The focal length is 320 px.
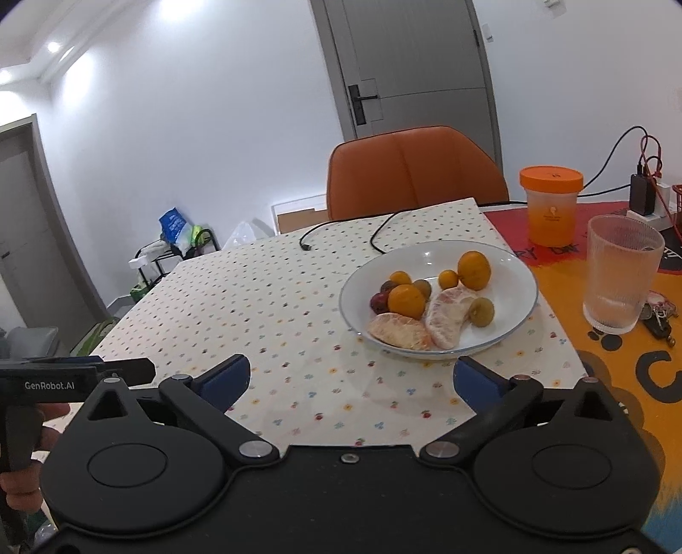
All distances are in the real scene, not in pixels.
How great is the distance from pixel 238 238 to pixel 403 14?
1.629m

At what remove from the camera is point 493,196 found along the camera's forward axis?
748 millimetres

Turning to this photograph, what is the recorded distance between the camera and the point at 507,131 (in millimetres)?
1425

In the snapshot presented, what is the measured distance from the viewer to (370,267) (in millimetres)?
391

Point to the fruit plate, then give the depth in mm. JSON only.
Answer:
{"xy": [518, 273], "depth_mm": 313}

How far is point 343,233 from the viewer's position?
23.91 inches

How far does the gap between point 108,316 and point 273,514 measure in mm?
3155

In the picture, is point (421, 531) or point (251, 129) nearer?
point (421, 531)

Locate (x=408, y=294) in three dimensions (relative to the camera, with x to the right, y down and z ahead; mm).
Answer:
(59, 13, 318)

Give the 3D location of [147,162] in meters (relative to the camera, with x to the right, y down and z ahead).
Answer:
(-1.414, -0.834, 1.788)

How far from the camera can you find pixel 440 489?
0.045 meters

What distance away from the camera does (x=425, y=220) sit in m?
0.569

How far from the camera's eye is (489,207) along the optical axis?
589mm

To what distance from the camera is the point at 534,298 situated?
0.262m

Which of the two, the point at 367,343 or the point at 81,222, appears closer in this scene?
the point at 367,343

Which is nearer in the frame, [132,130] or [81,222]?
[132,130]

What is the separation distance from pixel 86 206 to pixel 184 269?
2356 millimetres

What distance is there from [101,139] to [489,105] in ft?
8.842
